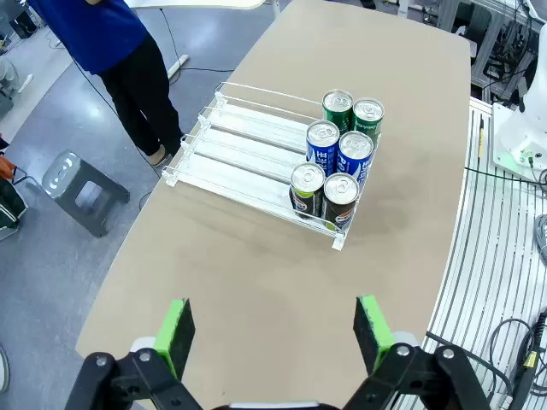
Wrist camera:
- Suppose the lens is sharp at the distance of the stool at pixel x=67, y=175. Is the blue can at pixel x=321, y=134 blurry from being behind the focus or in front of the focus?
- in front of the focus
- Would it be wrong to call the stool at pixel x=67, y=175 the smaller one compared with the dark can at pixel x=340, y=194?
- yes
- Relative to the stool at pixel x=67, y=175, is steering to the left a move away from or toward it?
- toward
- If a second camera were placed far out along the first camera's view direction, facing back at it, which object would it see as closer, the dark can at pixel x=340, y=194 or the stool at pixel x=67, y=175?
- the stool
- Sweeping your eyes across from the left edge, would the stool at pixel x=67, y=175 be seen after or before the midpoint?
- before
